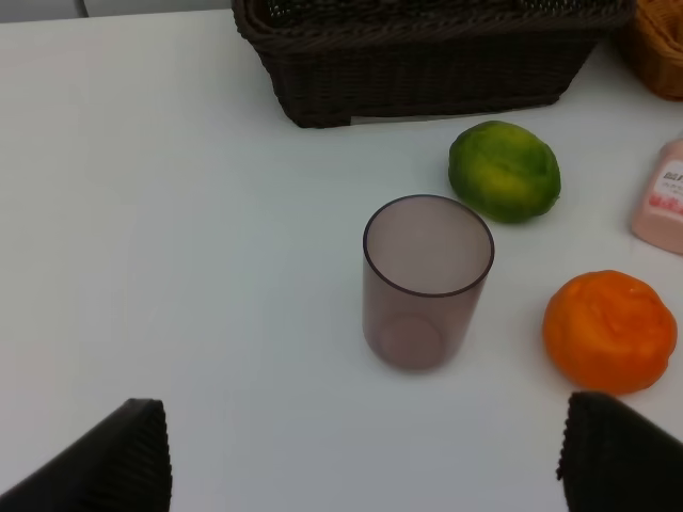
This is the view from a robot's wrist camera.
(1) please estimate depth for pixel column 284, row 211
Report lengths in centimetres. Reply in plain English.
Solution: The estimated depth of pixel column 284, row 211 from the camera is 46.4 centimetres.
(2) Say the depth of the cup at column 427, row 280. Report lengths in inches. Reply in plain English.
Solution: The depth of the cup at column 427, row 280 is 14.2 inches.
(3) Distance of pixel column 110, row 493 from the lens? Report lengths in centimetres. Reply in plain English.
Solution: Pixel column 110, row 493 is at a depth of 9.6 centimetres.
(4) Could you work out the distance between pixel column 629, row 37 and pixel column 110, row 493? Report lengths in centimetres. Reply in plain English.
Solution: Straight-line distance, pixel column 629, row 37 to pixel column 110, row 493: 57.5 centimetres.
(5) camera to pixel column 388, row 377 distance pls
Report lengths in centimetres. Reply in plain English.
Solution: The z-distance from the camera to pixel column 388, row 377 is 38.7 centimetres.
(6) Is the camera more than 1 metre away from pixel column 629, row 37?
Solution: no
